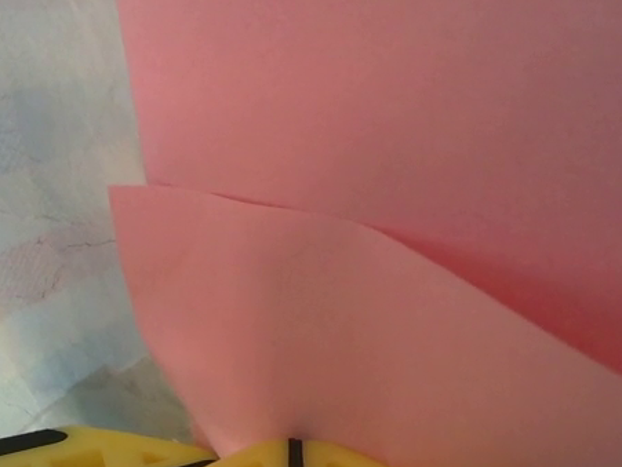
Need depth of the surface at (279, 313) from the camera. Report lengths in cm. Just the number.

8.1

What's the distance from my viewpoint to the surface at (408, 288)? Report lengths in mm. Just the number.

66

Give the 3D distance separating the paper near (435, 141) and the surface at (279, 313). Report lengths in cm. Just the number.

3.6

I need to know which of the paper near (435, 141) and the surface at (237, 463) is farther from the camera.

surface at (237, 463)

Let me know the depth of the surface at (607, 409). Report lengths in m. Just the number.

0.056

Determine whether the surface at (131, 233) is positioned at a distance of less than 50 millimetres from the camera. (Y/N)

N

